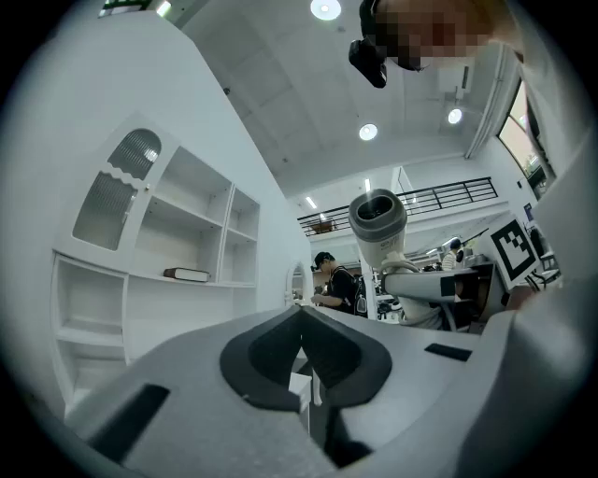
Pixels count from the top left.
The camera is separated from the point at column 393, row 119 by 3.5 meters.
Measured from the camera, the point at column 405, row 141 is 3.9 meters away.
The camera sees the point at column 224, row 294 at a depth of 0.9 meters.
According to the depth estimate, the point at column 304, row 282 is 2.1 meters from the camera.
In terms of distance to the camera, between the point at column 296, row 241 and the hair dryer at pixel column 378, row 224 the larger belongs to the point at column 296, row 241.
